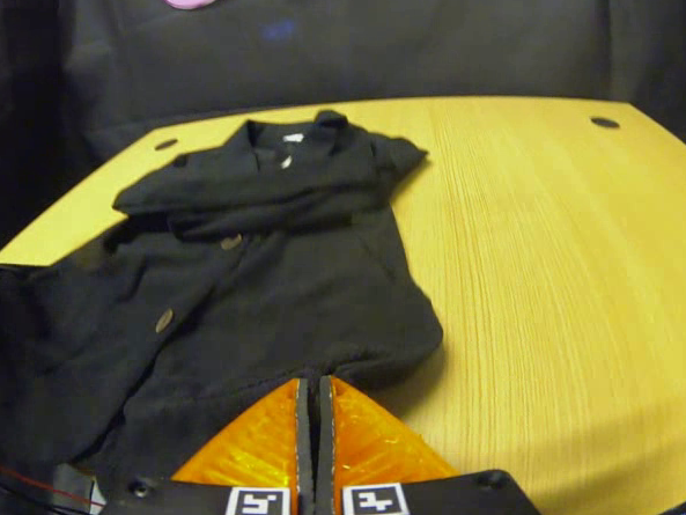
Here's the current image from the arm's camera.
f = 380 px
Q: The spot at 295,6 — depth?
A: 70.1 cm
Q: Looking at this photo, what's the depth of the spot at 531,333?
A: 23.3 cm
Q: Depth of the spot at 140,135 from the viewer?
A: 104.1 cm
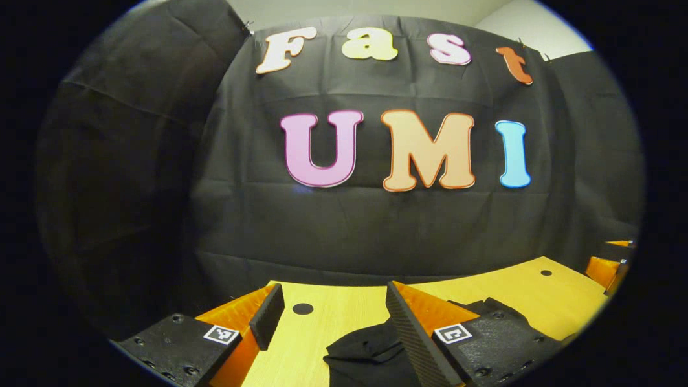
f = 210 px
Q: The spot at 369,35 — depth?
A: 63.4 cm
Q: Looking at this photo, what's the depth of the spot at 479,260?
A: 62.5 cm
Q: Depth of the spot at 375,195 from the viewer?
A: 64.9 cm
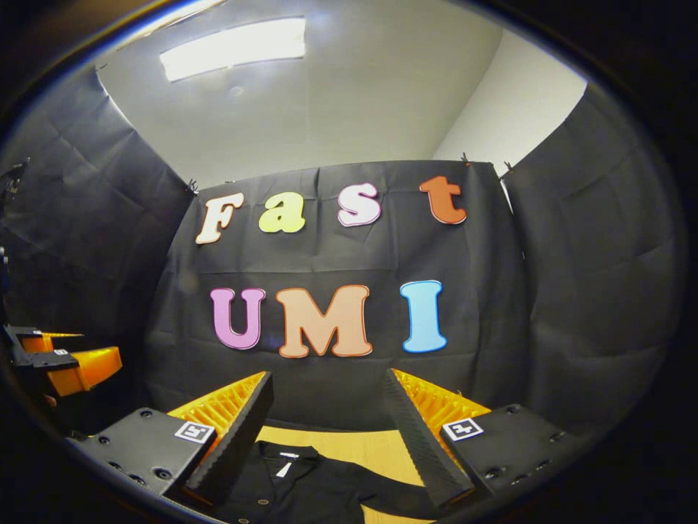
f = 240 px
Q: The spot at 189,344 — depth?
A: 85.7 cm
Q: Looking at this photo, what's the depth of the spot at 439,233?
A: 94.6 cm
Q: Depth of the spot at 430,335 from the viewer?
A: 79.7 cm
